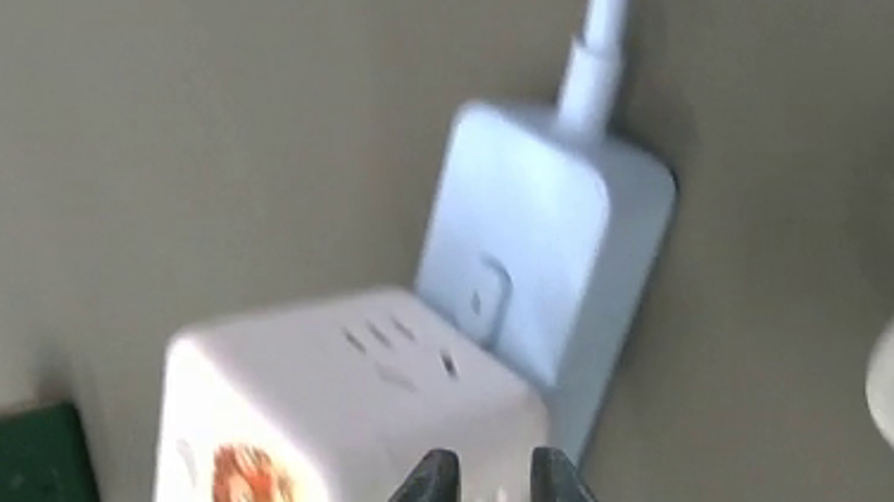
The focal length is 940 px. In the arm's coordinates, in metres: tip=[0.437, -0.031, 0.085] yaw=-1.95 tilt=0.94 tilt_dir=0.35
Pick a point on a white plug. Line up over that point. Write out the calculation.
White plug: at (298, 415)
Spot straight below the gripper: (712, 385)
Gap right in the picture: about -0.035 m
Gap up in the picture: about 0.003 m
Picture right, in the arm's axes = (cos(yaw), sin(yaw)) = (cos(-1.95), sin(-1.95)) = (-0.370, -0.929)
Picture up, in the arm's axes = (-sin(yaw), cos(yaw)) = (0.929, -0.370)
Move = gap right * picture right + gap up * picture up = -0.035 * (-0.370, -0.929) + 0.003 * (0.929, -0.370) = (0.016, 0.031) m
New position = tip + move = (0.437, -0.031) + (0.016, 0.031) = (0.453, 0.000) m
Length of the move = sqrt(0.016^2 + 0.031^2) = 0.035 m
Lined up before the move (within 0.02 m)? 0.035 >= 0.02, so no
